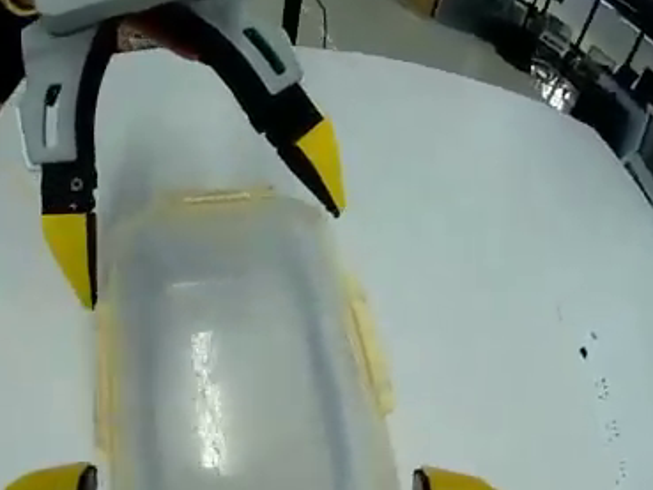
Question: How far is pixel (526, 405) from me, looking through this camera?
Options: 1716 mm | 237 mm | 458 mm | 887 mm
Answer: 237 mm

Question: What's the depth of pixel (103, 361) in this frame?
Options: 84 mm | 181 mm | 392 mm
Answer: 181 mm

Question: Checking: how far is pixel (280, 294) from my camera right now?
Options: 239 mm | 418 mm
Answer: 239 mm

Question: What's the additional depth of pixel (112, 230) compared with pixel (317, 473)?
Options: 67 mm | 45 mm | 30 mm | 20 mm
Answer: 67 mm

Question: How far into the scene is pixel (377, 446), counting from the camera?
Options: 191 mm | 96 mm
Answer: 191 mm

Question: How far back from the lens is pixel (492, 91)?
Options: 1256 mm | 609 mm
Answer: 609 mm

